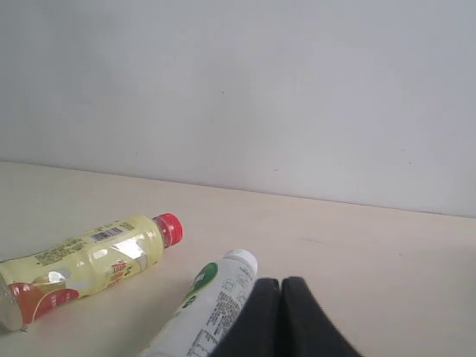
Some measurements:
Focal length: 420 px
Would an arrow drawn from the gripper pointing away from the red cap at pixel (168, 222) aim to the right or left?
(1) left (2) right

2

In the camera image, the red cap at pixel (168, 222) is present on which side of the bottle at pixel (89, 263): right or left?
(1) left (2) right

2

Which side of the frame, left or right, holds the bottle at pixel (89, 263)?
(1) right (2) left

2

